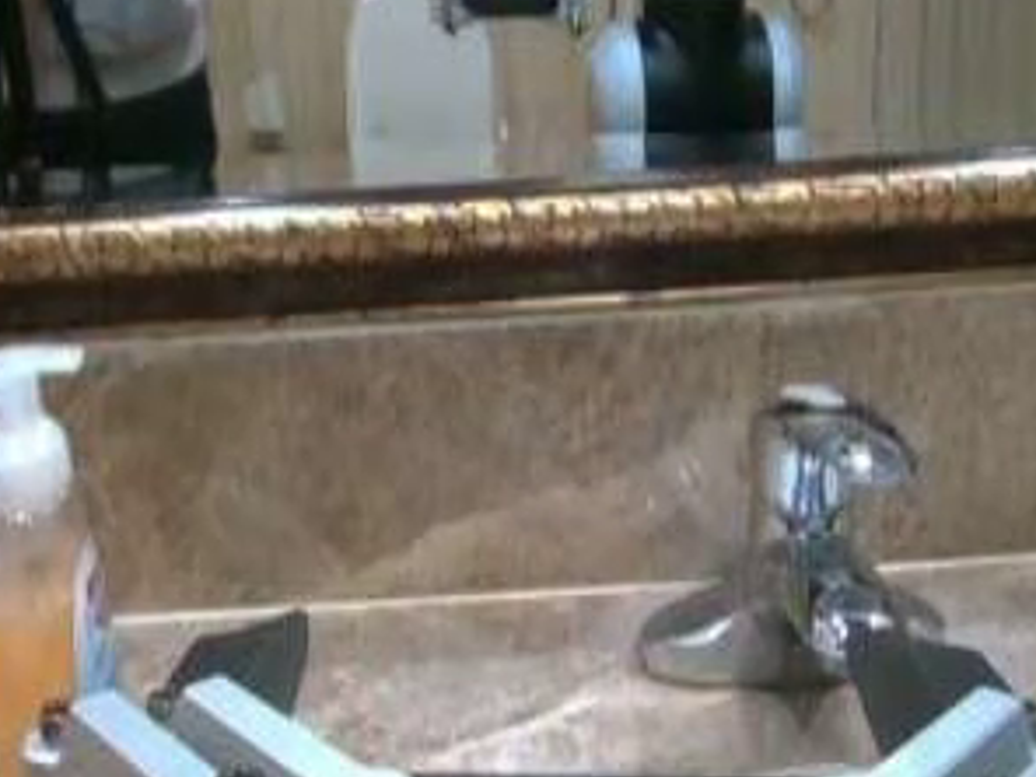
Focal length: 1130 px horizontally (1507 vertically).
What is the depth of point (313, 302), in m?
0.541
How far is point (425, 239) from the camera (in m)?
0.529
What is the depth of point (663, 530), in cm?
56.2
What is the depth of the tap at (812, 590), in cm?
48.2
